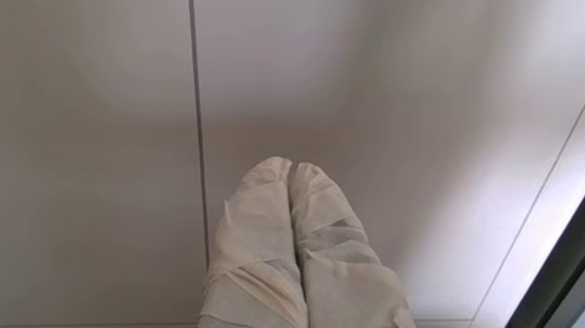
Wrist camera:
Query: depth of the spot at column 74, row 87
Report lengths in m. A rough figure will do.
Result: 0.71 m
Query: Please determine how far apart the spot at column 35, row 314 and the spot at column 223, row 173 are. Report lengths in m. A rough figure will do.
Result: 0.47 m
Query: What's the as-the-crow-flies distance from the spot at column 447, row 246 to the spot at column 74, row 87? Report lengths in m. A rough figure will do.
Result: 0.59 m
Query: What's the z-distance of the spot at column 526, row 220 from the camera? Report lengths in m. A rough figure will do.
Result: 0.96 m
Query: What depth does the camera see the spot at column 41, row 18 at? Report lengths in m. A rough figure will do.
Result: 0.64 m
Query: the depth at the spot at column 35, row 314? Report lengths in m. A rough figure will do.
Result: 1.03 m
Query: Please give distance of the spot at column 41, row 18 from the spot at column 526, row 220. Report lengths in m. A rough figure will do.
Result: 0.71 m
